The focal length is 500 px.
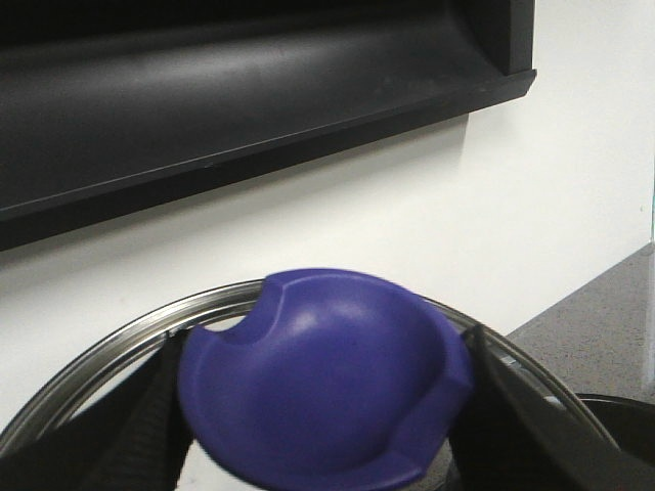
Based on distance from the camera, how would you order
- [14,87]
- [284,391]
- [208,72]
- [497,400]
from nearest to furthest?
1. [497,400]
2. [284,391]
3. [14,87]
4. [208,72]

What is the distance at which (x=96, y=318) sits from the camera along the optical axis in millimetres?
346

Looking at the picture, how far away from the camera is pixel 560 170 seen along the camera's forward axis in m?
0.614

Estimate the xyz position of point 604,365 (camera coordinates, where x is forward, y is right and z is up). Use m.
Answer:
(0.556, 0.301, -0.153)

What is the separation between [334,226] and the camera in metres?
0.447

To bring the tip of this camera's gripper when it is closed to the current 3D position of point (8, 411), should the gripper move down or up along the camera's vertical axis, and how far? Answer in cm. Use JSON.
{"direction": "down", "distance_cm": 8.6}

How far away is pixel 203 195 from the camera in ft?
1.226

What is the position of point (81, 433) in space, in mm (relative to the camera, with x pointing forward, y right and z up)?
(69, -33, -28)

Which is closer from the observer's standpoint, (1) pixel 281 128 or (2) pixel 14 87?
(2) pixel 14 87

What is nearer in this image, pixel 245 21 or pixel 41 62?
pixel 41 62

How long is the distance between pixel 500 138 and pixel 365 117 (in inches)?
9.46

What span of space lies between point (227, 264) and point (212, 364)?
0.964 ft

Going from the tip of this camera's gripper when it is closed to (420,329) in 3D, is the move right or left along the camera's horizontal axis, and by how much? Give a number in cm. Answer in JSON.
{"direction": "right", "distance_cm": 2.2}

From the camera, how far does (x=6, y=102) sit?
271 mm

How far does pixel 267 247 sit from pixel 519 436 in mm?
340

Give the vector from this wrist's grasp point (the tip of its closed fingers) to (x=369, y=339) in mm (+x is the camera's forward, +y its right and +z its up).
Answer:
(6, 10, 6)

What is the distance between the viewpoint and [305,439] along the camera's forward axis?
0.344 ft

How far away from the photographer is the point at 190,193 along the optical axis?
0.997 ft

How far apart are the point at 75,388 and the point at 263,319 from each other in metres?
0.073

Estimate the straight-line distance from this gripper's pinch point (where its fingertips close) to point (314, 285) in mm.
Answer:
21

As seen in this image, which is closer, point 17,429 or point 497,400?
point 497,400

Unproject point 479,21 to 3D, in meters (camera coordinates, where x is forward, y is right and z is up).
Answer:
(0.430, 0.128, 0.172)

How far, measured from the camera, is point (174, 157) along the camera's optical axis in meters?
0.298

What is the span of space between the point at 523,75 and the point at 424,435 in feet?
1.344

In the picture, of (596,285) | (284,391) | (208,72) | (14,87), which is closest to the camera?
(284,391)

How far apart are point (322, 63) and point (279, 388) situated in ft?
0.976

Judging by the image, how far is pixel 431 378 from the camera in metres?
0.108
